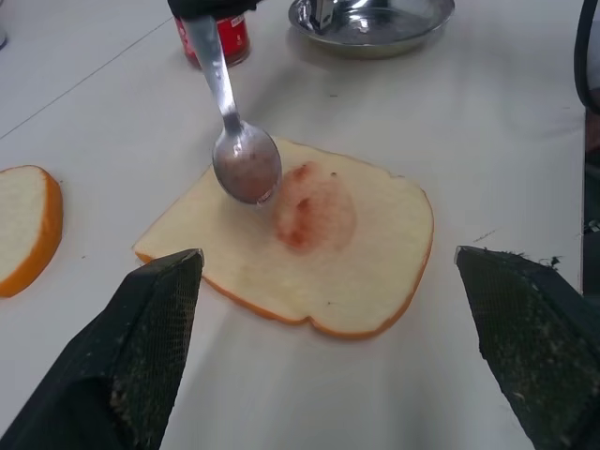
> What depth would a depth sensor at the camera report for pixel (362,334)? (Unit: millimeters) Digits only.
156
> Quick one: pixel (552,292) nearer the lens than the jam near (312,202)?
Yes
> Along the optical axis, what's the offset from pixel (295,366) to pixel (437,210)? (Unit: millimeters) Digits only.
47
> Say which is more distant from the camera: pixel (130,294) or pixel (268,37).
pixel (268,37)
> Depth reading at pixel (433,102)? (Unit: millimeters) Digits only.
266
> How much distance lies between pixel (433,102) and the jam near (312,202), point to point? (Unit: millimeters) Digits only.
134
